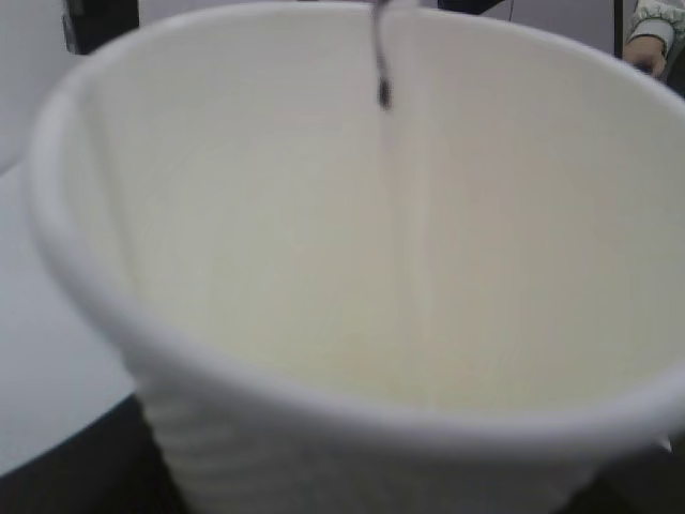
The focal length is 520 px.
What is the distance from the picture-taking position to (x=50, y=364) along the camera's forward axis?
34.4cm

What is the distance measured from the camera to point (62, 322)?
0.379 m

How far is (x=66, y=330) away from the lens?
372 mm

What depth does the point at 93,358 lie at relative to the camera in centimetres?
35.1

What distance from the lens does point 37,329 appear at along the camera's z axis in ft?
1.219

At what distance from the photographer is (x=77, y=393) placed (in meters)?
0.326

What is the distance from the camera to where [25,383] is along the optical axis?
329mm

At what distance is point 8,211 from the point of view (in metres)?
0.502
